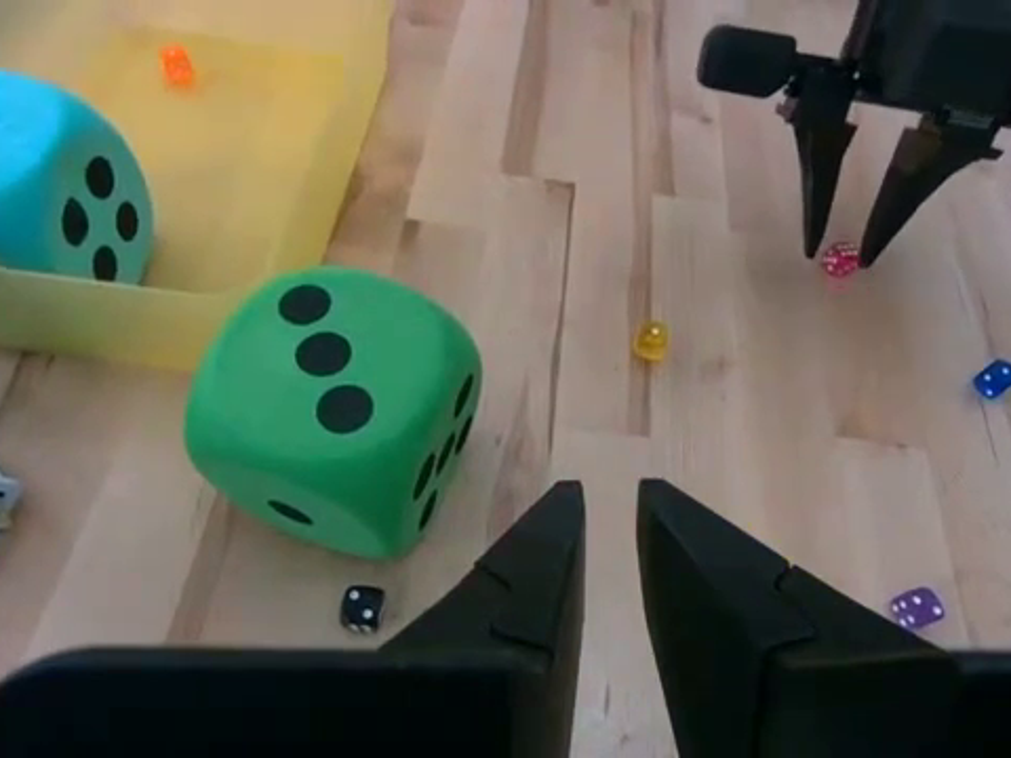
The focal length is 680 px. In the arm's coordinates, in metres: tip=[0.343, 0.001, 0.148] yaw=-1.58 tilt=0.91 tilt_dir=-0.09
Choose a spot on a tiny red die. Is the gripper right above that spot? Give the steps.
Tiny red die: pixel (841, 260)
Spot straight below the gripper: (535, 671)
Gap right in the image ≈ 0.161 m
Gap up in the image ≈ 0.207 m
Image right, in the arm's axes = (cos(yaw), sin(yaw)) = (cos(-1.58), sin(-1.58)) = (-0.009, -1.000)
Image up, in the arm's axes = (-sin(yaw), cos(yaw)) = (1.000, -0.009)
Move = gap right · image right + gap up · image up = 0.161 · (-0.009, -1.000) + 0.207 · (1.000, -0.009) = (0.206, -0.163) m
Target = tip + move = (0.343, 0.001) + (0.206, -0.163) = (0.549, -0.162) m
Length of the move = √(0.206² + (-0.163)²) = 0.263 m
Lined up (within 0.02 m)? 0.263 ≥ 0.02, so no
